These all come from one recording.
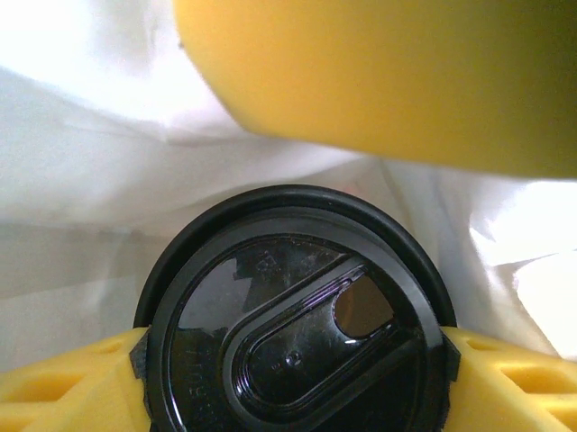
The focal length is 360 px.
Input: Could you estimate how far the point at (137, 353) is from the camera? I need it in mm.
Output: 79 mm
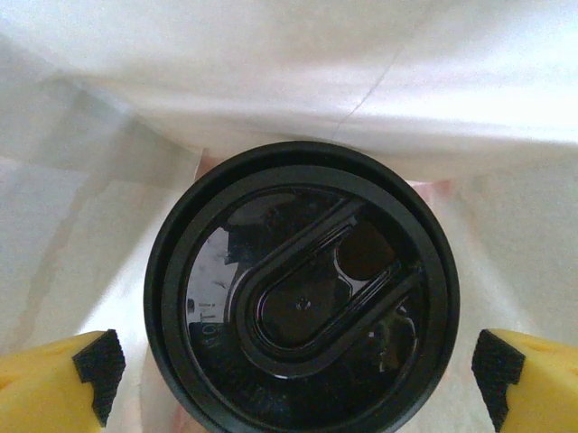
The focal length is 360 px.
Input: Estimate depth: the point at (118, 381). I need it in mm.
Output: 94 mm
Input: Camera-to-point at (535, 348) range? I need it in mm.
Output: 77 mm
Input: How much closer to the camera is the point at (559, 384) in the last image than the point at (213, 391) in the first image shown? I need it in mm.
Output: 21 mm
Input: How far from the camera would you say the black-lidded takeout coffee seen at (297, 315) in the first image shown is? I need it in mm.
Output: 88 mm
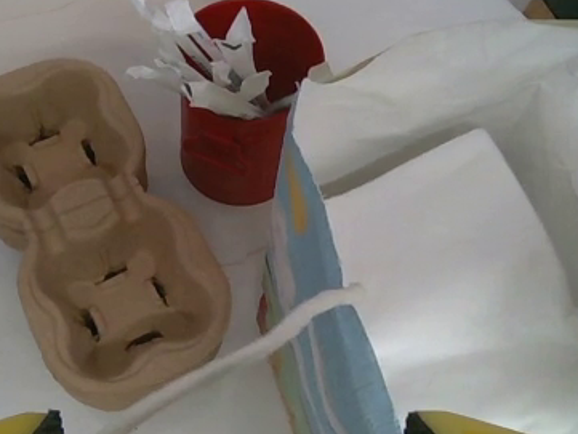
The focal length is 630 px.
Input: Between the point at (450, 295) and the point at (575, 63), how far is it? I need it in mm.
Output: 97 mm
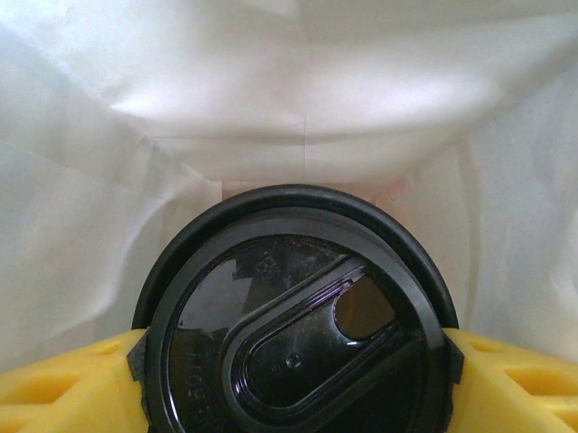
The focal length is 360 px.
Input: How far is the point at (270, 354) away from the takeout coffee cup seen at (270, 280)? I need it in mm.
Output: 17 mm
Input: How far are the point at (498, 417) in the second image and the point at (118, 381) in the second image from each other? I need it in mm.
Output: 96 mm
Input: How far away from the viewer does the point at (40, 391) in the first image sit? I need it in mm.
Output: 69 mm
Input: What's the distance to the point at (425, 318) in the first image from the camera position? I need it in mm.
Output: 83 mm
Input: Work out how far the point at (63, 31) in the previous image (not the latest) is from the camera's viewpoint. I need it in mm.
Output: 523 mm
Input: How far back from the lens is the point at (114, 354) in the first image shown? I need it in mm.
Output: 76 mm
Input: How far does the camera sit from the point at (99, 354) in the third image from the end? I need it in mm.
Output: 85 mm
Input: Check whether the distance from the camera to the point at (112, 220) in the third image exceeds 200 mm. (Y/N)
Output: Y
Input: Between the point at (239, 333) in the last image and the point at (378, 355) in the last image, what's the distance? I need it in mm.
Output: 32 mm
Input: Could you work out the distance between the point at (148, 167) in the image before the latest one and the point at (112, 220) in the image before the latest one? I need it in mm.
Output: 125 mm
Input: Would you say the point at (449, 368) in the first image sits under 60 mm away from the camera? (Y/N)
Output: N
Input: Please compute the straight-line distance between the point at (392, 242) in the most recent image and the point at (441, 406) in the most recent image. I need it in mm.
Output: 39 mm
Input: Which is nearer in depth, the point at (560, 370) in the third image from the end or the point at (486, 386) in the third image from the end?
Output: the point at (560, 370) in the third image from the end
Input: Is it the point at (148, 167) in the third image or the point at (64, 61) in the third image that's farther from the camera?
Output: the point at (148, 167) in the third image
